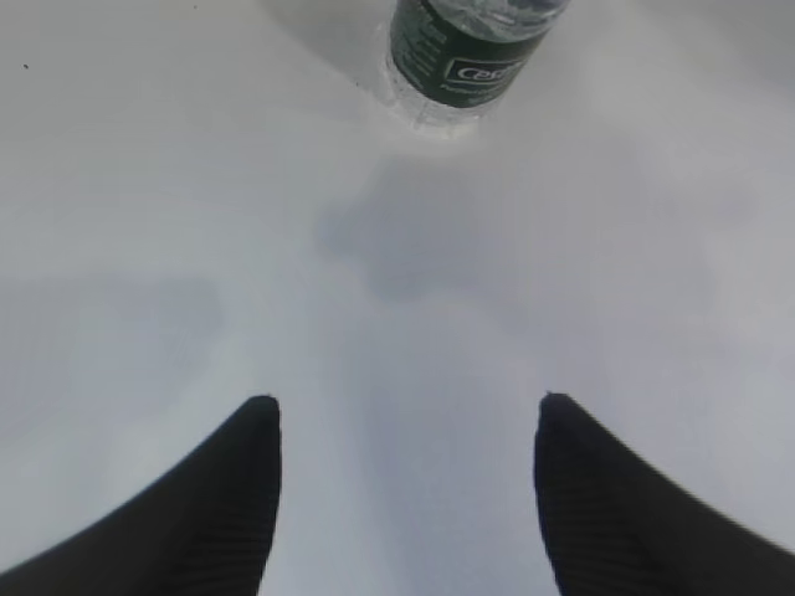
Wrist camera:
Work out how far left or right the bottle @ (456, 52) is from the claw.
Right 1.6 cm

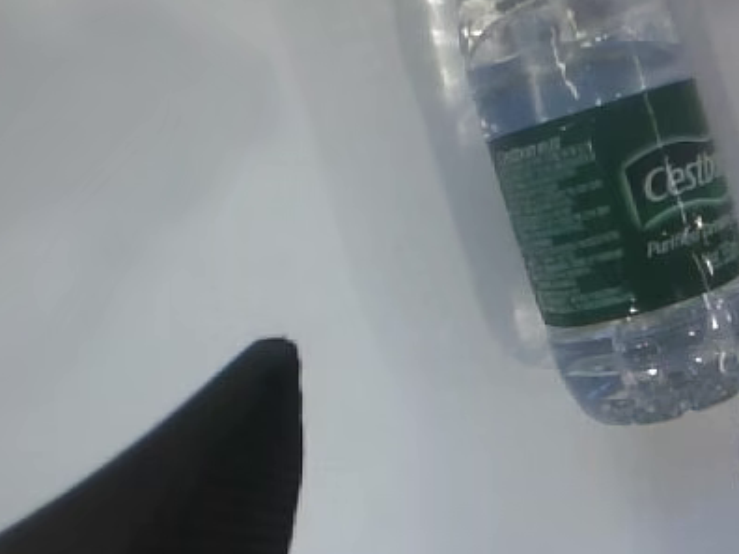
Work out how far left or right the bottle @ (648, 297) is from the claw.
Right 3.3 cm

